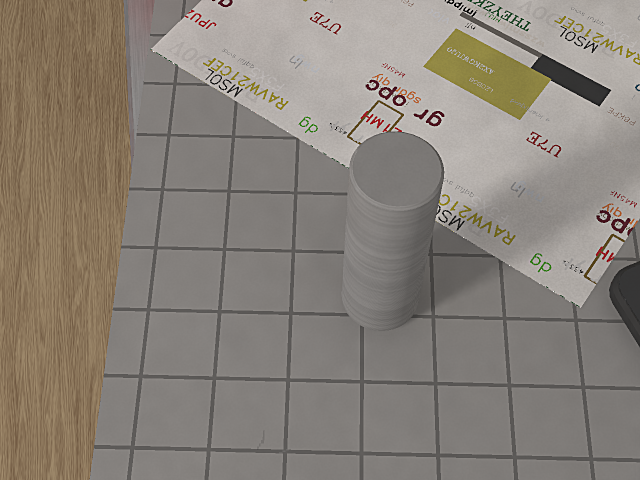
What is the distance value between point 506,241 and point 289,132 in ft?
0.324

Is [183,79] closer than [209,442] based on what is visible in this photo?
No

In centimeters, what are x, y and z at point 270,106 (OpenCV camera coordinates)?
(-2.1, -5.6, 42.9)

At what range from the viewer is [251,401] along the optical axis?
365mm

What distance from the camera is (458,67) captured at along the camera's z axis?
0.441 metres

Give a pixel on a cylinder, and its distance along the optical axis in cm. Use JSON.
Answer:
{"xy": [389, 227], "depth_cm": 31.3}

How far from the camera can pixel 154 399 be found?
36.6 cm

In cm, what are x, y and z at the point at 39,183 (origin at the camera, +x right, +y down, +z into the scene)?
(-39.5, -7.9, 145.0)

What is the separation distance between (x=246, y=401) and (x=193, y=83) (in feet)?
0.474

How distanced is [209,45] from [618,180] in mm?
181

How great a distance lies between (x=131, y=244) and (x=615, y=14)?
0.771ft

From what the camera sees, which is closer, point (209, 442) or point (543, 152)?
point (209, 442)

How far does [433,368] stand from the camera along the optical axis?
14.66 inches

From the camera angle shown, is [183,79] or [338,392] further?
[183,79]

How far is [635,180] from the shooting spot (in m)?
0.413

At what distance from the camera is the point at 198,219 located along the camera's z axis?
40.2 cm

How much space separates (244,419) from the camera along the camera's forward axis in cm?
36.2

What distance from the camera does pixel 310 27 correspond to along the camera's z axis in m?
0.451
